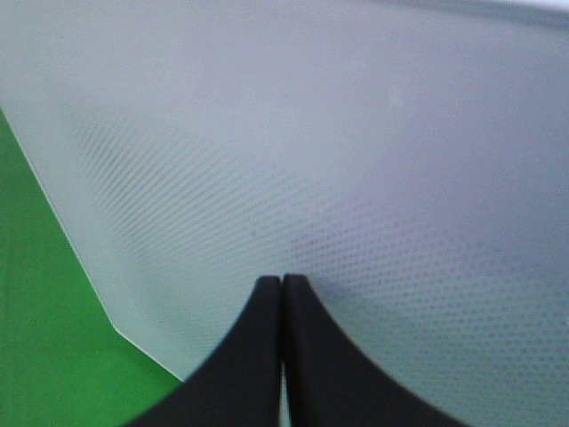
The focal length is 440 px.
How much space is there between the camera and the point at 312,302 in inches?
3.91

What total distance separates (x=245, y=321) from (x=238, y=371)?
18 millimetres

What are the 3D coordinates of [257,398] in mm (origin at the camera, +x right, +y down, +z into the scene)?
(-4, 30, 65)

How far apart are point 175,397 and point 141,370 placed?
0.900 ft

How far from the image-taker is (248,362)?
7.7 centimetres

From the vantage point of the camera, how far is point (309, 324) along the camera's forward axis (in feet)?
0.296

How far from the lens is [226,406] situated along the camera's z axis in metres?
0.063

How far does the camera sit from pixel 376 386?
0.069 metres

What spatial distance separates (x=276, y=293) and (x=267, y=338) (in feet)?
0.066

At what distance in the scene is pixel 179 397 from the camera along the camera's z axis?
0.068m

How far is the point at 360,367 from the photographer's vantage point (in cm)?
7.5

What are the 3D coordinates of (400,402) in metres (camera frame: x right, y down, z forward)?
(0.017, 0.030, 0.064)

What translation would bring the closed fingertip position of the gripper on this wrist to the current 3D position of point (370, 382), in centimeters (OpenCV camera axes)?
(1.4, -0.2, -5.1)

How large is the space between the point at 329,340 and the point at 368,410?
0.023 meters

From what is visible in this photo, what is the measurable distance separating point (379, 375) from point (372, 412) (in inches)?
0.47

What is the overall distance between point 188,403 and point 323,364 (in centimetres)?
2.4

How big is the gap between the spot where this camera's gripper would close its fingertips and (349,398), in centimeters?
5.7

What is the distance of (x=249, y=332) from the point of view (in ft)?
0.286

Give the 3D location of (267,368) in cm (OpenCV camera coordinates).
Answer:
(-0.3, 3.0, 7.6)

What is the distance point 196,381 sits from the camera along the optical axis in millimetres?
72
